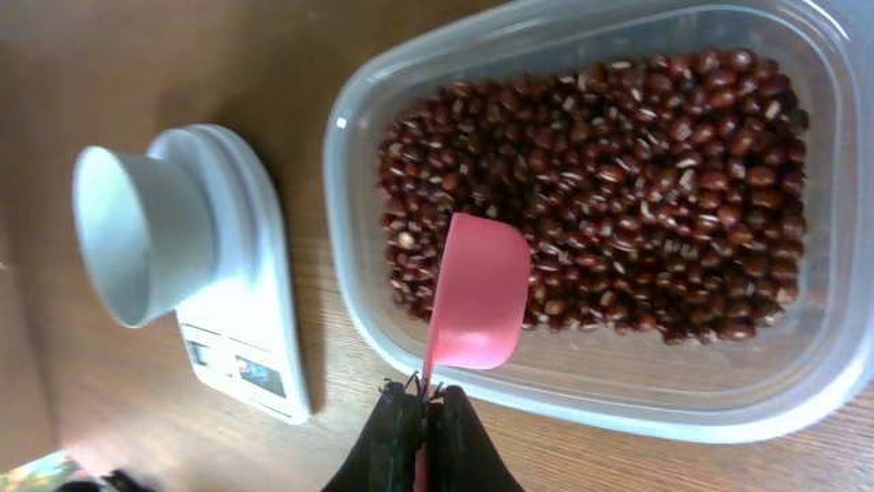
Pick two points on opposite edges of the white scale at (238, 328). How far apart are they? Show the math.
Actual span ≈ 22.1 cm
Edges: (204, 124), (254, 406)
Span in pixels = √((254 - 204)² + (406 - 124)²) = 286 px
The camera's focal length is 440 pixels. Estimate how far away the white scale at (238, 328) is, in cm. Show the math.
Distance = focal length × actual span / span in pixels = 440 × 22.1 / 286 = 34.0 cm
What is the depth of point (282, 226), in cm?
30.6
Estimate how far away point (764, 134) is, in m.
0.12
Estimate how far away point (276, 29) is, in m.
0.29
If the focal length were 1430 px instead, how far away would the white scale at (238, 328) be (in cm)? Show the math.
Distance = focal length × actual span / span in pixels = 1430 × 22.1 / 286 = 110.5 cm
